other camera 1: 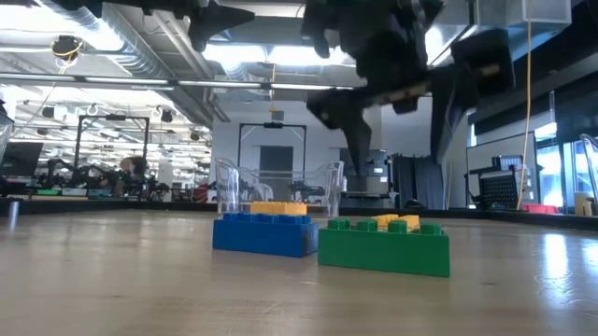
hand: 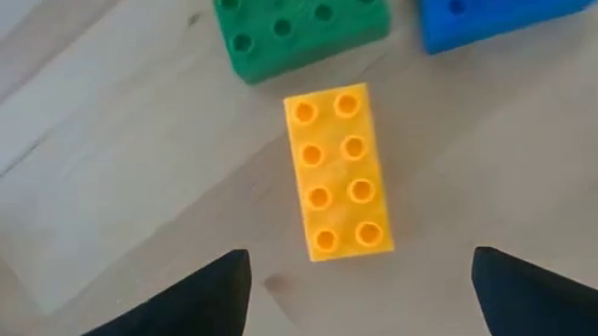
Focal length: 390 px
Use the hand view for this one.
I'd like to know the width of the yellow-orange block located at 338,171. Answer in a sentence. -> The breadth of the yellow-orange block located at 338,171 is about 3.2 cm.
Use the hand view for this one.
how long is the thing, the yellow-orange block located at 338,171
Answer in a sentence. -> End to end, the yellow-orange block located at 338,171 spans about 6.2 cm.
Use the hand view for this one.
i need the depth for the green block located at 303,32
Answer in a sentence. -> The distance from the camera to the green block located at 303,32 is 15.1 cm.
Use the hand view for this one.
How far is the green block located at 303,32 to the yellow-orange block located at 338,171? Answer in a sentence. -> Measured in 3D, the distance from the green block located at 303,32 to the yellow-orange block located at 338,171 is 5.6 cm.
